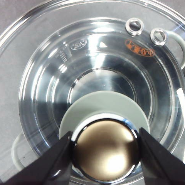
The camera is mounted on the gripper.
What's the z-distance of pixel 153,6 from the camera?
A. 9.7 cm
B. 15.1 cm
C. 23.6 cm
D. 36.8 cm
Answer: B. 15.1 cm
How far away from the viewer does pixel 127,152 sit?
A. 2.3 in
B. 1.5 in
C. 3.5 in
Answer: C. 3.5 in
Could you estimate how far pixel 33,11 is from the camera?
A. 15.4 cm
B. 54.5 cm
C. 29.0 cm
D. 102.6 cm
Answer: A. 15.4 cm
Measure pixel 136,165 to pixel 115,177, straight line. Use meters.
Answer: 0.012 m
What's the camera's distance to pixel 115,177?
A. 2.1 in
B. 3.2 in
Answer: B. 3.2 in
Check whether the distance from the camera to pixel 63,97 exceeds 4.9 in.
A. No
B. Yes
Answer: B. Yes
